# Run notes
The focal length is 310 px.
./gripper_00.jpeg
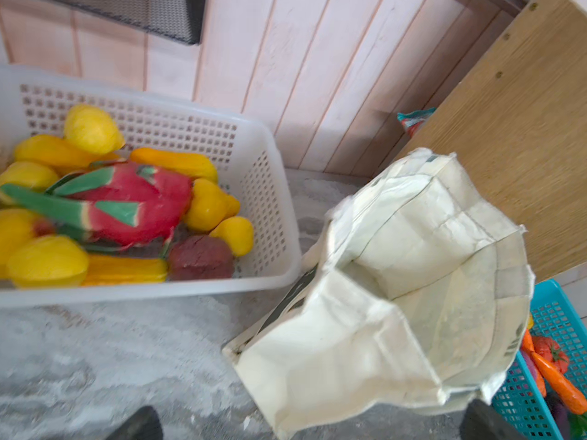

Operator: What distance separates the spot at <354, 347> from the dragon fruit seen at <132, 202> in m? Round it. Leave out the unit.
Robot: 0.27
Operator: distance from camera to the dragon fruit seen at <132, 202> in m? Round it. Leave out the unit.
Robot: 0.34
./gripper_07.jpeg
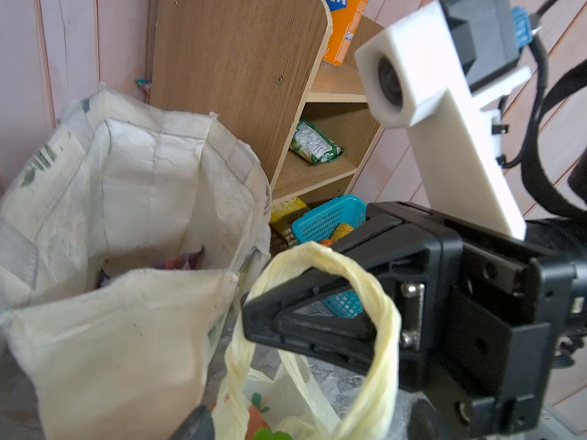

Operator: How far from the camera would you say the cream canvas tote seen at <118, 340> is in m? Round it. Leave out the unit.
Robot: 0.22
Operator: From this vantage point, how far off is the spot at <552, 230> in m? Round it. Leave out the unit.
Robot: 0.14
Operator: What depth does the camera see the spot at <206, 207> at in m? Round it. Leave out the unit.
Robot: 0.42
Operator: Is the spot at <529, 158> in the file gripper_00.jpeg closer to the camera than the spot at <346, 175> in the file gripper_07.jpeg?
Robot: Yes.
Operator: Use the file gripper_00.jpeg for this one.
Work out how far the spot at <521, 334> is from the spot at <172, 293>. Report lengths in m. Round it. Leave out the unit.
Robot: 0.33
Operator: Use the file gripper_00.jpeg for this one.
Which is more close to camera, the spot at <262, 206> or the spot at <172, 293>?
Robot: spot at <172, 293>
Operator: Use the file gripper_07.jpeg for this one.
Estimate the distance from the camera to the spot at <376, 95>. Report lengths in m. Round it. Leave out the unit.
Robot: 0.13
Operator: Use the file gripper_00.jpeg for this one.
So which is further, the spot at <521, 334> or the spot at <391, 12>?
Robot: spot at <391, 12>
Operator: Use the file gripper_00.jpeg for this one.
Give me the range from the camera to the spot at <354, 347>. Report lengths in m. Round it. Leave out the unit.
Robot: 0.25
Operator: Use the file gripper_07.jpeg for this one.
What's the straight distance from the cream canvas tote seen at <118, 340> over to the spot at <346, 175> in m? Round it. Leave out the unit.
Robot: 0.50
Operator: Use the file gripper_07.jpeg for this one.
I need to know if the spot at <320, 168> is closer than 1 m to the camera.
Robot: Yes.
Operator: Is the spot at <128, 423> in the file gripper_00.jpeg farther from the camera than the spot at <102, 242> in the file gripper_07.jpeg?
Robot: No.
